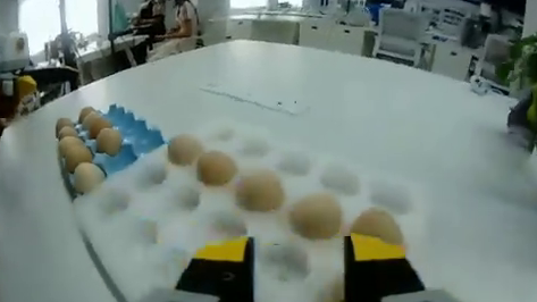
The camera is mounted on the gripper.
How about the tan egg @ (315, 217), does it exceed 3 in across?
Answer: No.
